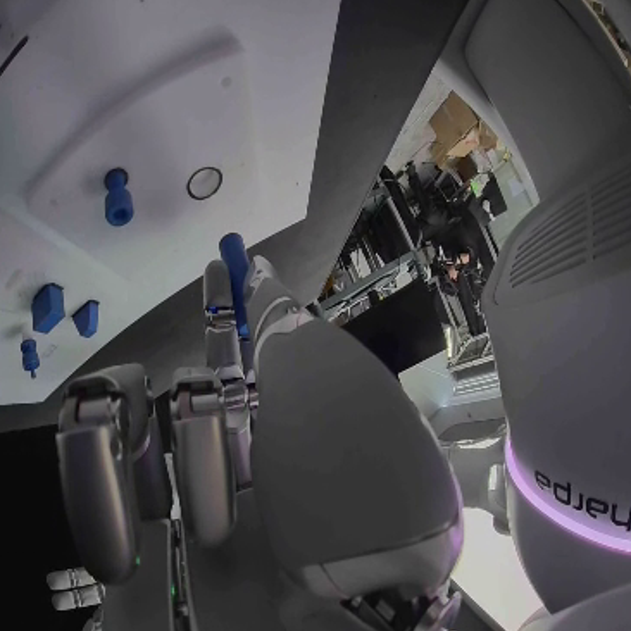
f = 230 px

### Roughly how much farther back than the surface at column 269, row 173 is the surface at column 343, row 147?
2.7 cm

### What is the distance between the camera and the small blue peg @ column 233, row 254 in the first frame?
13.3 cm

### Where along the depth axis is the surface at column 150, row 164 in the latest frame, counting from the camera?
9.0 cm

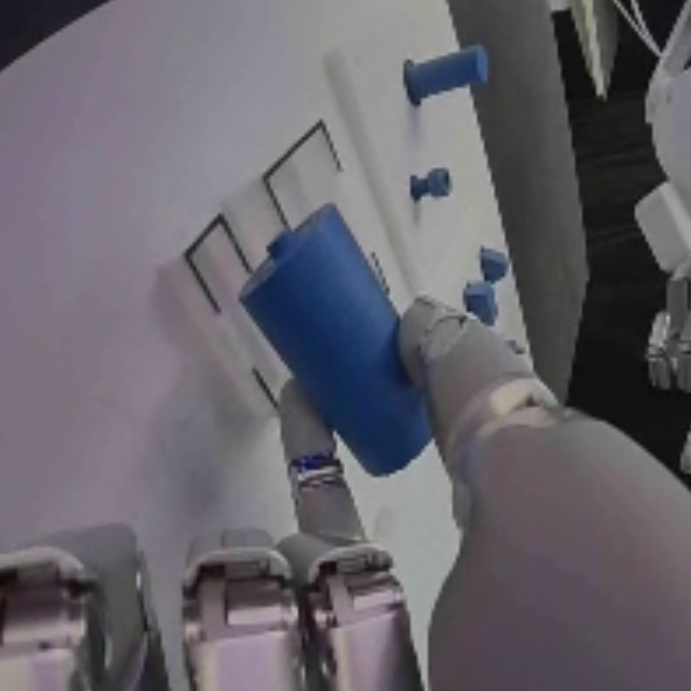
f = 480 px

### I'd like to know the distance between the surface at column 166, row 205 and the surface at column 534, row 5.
57.6 cm

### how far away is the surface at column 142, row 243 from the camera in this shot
14.1 cm

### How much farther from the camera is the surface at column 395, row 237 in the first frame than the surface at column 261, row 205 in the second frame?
114.2 cm

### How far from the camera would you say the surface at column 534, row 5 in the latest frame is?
53.4 cm

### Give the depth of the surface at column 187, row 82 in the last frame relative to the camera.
15.5 cm

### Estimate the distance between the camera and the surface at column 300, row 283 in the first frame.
45.8 cm

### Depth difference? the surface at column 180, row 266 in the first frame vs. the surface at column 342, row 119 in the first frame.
2.6 cm

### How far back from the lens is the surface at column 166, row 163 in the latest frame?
14.9 cm

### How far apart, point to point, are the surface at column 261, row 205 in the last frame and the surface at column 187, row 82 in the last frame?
4.4 cm

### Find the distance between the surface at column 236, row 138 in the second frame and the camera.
17.0 cm

